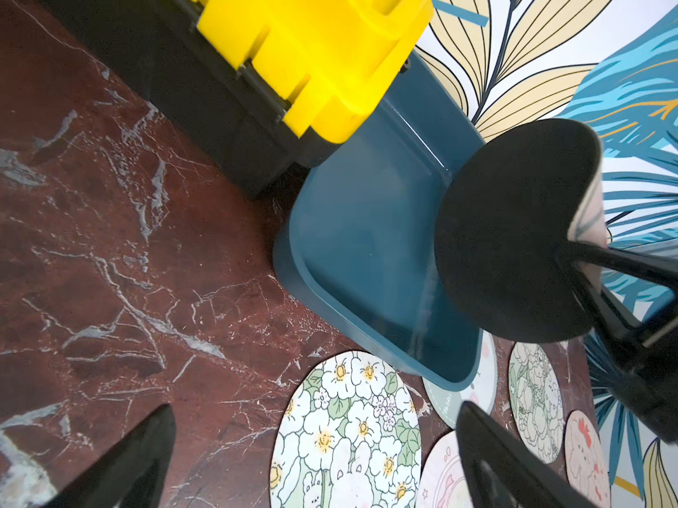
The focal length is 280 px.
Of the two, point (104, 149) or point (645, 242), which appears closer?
point (104, 149)

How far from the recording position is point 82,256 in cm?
18.1

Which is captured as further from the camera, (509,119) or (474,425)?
(509,119)

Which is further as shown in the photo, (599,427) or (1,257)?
(599,427)

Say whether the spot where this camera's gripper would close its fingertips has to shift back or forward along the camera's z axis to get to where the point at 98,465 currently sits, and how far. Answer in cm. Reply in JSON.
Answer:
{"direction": "back", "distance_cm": 3.2}

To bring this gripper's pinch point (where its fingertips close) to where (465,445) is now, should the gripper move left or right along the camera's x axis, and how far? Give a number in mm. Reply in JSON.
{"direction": "right", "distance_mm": 48}

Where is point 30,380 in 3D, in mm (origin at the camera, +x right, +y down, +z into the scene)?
(-184, 71, 154)

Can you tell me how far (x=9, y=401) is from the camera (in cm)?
14.7

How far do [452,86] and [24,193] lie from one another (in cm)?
49.7

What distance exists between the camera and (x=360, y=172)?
14.27 inches

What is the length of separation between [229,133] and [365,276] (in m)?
0.196

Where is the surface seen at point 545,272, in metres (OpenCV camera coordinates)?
(0.158, 0.013, 0.235)

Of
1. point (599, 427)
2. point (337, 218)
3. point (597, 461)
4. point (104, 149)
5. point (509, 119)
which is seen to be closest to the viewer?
point (104, 149)

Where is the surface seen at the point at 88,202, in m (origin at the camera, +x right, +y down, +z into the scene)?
(-0.181, -0.035, 0.190)

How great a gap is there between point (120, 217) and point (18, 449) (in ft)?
0.464

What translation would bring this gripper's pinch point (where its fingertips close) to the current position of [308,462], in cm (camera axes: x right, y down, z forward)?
(-2.0, 11.9, 15.1)

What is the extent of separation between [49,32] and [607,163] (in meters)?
0.756

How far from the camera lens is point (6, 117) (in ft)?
0.563

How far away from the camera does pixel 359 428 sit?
286 mm

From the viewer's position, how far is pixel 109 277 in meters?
0.188

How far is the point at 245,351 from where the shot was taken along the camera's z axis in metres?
0.235

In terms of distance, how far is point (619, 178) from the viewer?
1.827ft

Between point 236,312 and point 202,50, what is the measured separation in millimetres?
176

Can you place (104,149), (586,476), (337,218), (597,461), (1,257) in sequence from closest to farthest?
(1,257) < (104,149) < (337,218) < (586,476) < (597,461)

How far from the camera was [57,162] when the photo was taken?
0.184 meters

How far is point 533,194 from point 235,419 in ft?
0.957

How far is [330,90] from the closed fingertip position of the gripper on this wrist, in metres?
0.133
